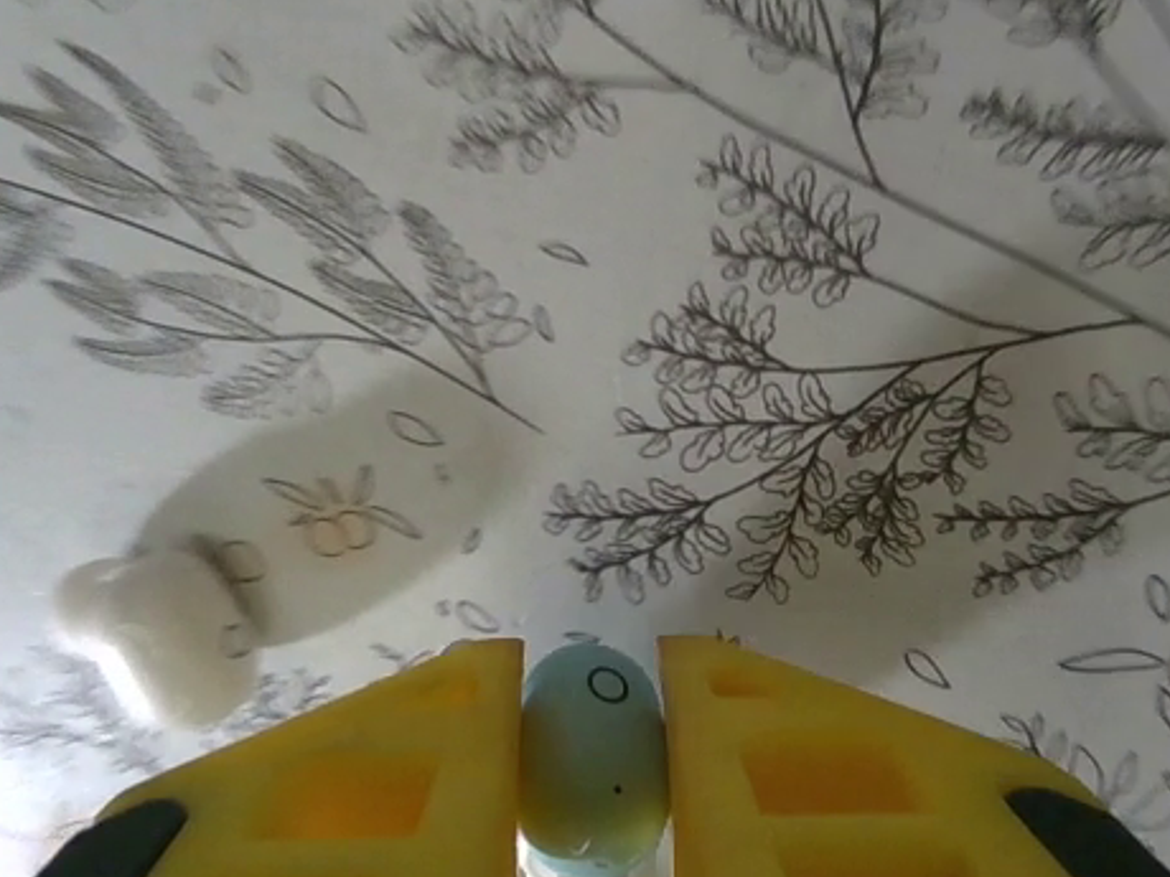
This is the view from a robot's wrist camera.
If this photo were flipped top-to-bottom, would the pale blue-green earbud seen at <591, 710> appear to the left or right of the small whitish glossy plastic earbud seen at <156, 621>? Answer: right
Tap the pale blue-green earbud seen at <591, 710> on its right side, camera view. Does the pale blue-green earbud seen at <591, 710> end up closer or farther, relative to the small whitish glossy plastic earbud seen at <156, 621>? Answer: closer
